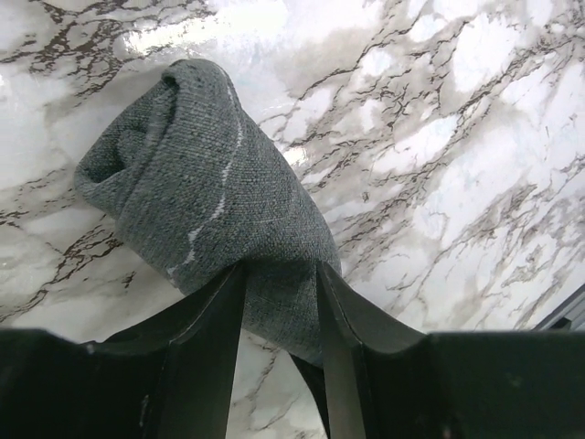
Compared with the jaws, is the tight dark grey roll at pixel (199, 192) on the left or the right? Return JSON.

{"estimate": "left"}

